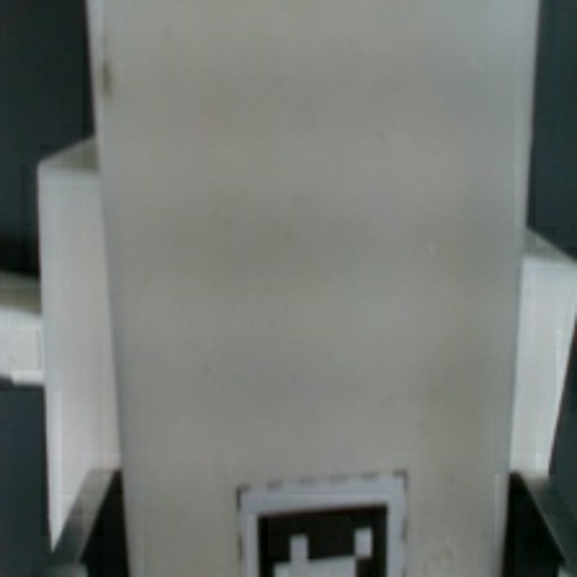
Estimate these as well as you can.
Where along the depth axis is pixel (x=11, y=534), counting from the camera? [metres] I'd estimate 0.250 m.
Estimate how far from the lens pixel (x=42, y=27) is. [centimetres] That's 21.4 cm.
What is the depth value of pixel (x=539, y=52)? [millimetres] Maybe 215 mm.
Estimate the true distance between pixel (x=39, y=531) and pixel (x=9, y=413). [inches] About 1.8 in, straight-line.
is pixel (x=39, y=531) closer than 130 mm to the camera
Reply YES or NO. NO.
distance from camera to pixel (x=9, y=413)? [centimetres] I'd estimate 23.8 cm.
